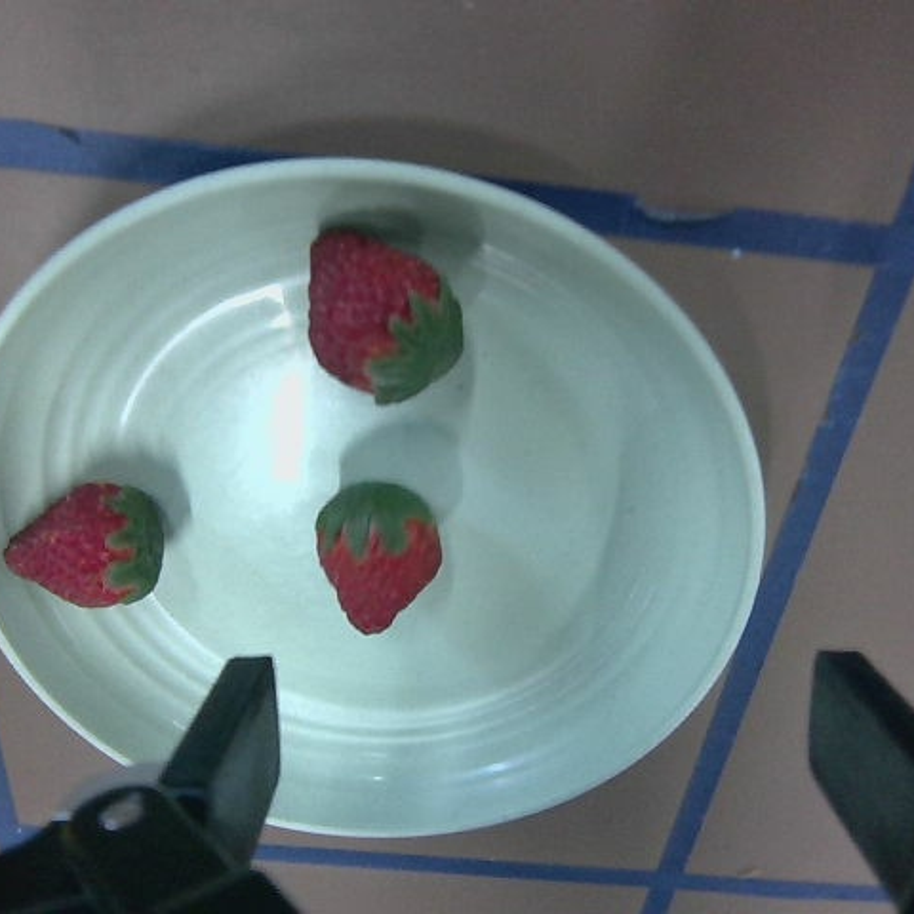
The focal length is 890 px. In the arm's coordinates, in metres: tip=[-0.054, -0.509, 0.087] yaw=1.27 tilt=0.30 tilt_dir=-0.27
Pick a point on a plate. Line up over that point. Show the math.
Plate: at (583, 461)
Going straight down, the gripper lands at: (525, 464)
Error right in the image: about 0.014 m
Error up in the image: about 0.001 m
Image right, in the arm's axes = (cos(yaw), sin(yaw)) = (cos(1.27), sin(1.27)) = (0.296, 0.955)
Image up, in the arm's axes = (-sin(yaw), cos(yaw)) = (-0.955, 0.296)
Move = error right * image right + error up * image up = 0.014 * (0.296, 0.955) + 0.001 * (-0.955, 0.296) = (0.003, 0.014) m
Target = tip + move = (-0.054, -0.509) + (0.003, 0.014) = (-0.051, -0.495) m
Length of the move = sqrt(0.003^2 + 0.014^2) = 0.014 m
Lined up before moving (within 0.02 m)? 0.014 < 0.02, so yes
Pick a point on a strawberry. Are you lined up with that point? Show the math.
Strawberry: at (92, 547)
Going straight down, the gripper lands at: (525, 464)
Error right in the image: about -0.103 m
Error up in the image: about -0.008 m
Image right, in the arm's axes = (cos(yaw), sin(yaw)) = (cos(1.27), sin(1.27)) = (0.296, 0.955)
Image up, in the arm's axes = (-sin(yaw), cos(yaw)) = (-0.955, 0.296)
Move = error right * image right + error up * image up = -0.103 * (0.296, 0.955) + (-0.008) * (-0.955, 0.296) = (-0.023, -0.101) m
Target = tip + move = (-0.054, -0.509) + (-0.023, -0.101) = (-0.077, -0.610) m
Length of the move = sqrt((-0.023)^2 + (-0.101)^2) = 0.104 m
Lined up (within 0.02 m)? 0.104 >= 0.02, so no
